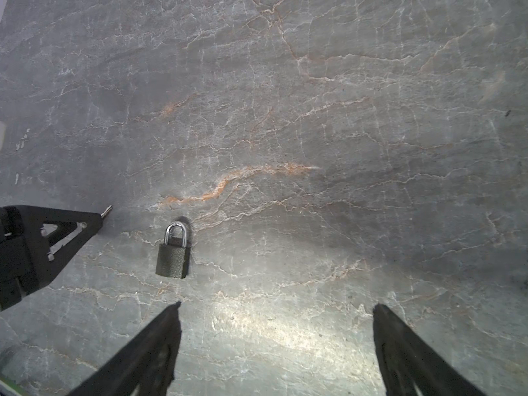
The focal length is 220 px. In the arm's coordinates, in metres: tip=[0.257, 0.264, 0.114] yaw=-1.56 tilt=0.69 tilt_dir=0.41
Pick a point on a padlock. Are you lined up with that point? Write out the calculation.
Padlock: pixel (172, 263)
Where the gripper would land if lowered straight down: (310, 272)
Gap right in the image ≈ -0.133 m
Gap up in the image ≈ 0.005 m
Image right, in the arm's axes = (cos(yaw), sin(yaw)) = (cos(-1.56), sin(-1.56)) = (0.011, -1.000)
Image up, in the arm's axes = (-sin(yaw), cos(yaw)) = (1.000, 0.011)
Move = gap right × image right + gap up × image up = -0.133 × (0.011, -1.000) + 0.005 × (1.000, 0.011) = (0.004, 0.133) m
New position = tip + move = (0.257, 0.264) + (0.004, 0.133) = (0.261, 0.397) m
Length of the move = √(0.004² + 0.133²) = 0.133 m
Lined up (within 0.02 m)? 0.133 ≥ 0.02, so no
